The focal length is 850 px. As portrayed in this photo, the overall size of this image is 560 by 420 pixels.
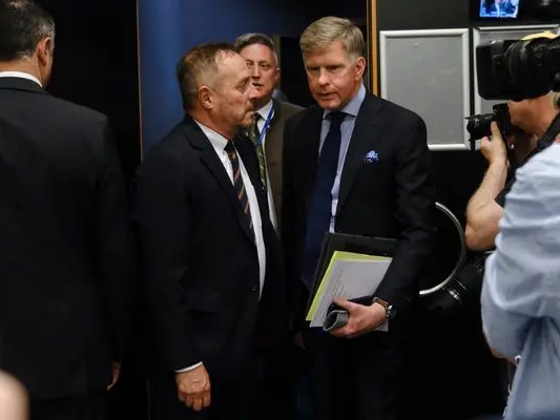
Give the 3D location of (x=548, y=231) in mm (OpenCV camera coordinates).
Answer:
(389, 31, 1234)

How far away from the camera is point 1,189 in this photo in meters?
2.01

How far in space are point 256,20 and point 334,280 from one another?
193 centimetres

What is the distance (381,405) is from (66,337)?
38.8 inches

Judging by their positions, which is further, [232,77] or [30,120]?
[232,77]

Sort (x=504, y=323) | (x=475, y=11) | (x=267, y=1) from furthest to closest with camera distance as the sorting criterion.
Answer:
1. (x=267, y=1)
2. (x=475, y=11)
3. (x=504, y=323)

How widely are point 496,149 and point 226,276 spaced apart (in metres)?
0.85

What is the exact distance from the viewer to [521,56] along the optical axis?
5.82 ft

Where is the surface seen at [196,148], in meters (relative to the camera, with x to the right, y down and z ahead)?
(-0.24, -0.18, 2.47)

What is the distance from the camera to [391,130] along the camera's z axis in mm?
2563

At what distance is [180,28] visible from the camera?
357 centimetres

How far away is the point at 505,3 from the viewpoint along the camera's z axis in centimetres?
317

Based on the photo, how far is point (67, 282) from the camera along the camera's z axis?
2096 mm

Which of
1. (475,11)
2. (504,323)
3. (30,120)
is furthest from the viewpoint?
(475,11)

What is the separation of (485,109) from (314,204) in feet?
3.24

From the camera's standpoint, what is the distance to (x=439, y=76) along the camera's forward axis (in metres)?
3.23

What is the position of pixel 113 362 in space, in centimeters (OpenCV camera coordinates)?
(-45, 41, 229)

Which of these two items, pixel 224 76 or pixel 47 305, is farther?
pixel 224 76

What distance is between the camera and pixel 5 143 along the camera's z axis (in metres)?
2.02

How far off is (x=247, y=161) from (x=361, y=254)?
0.49 meters

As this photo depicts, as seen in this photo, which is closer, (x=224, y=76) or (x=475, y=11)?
(x=224, y=76)

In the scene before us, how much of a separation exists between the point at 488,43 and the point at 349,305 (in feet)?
2.86

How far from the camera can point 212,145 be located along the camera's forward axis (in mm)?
2515
